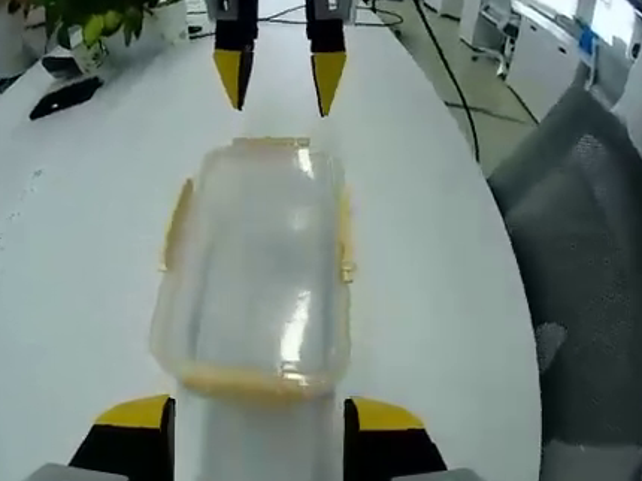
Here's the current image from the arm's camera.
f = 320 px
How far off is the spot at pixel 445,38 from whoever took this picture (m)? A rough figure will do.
2.89
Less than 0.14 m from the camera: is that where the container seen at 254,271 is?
No.
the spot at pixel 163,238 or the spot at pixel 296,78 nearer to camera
spot at pixel 163,238
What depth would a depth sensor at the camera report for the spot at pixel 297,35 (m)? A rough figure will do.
0.56
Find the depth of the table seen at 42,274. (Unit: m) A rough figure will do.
0.23
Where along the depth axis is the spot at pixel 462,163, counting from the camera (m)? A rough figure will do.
0.35
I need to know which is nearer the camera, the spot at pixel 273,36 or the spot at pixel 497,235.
spot at pixel 497,235
